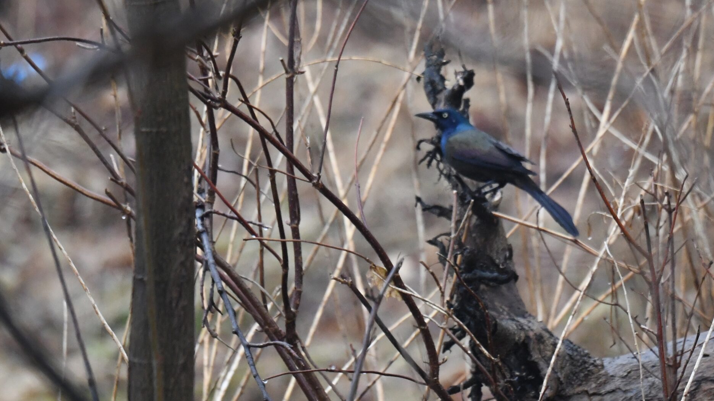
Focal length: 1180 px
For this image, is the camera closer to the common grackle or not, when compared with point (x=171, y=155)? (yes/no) no
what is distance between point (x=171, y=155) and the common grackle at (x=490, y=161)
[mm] 787 millimeters
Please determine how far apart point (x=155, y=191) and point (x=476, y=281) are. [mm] 741 millimeters
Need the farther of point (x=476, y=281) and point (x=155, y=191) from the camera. point (x=476, y=281)
